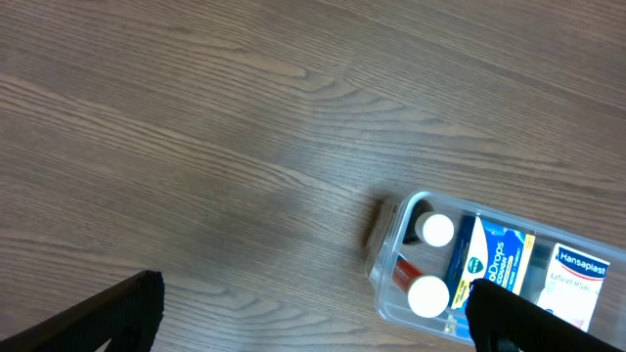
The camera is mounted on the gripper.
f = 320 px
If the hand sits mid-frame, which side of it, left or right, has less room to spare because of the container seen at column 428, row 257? right
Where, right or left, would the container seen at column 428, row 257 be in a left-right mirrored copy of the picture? left
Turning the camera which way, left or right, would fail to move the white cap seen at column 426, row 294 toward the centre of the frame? left
